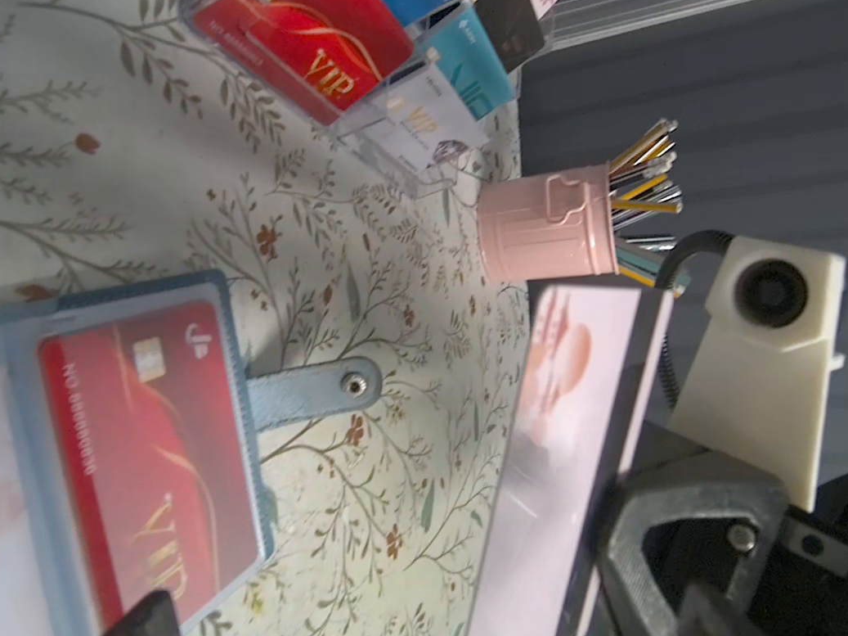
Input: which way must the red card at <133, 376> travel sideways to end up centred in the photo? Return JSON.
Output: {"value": "right"}
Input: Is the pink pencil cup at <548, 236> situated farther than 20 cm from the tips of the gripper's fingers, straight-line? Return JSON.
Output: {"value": true}
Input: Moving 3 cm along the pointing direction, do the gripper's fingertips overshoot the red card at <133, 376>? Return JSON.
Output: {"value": false}
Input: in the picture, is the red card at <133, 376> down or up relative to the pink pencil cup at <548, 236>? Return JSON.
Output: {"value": "down"}
